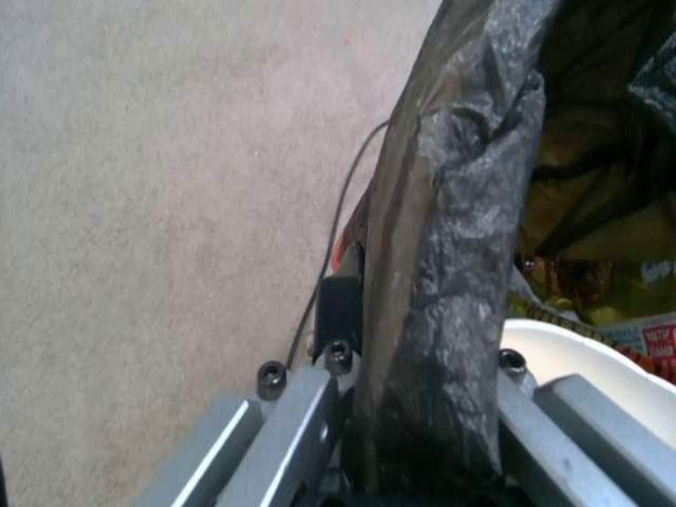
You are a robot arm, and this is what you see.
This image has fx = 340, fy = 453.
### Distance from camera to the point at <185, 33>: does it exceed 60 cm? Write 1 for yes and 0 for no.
1

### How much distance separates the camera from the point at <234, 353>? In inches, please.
About 18.1 in from the camera.

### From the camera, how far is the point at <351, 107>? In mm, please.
The depth is 718 mm.

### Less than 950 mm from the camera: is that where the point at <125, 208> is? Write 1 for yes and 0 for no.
1

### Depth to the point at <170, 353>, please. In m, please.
The point at <170, 353> sits about 0.441 m away.

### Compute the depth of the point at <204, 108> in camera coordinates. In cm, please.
65.4 cm.

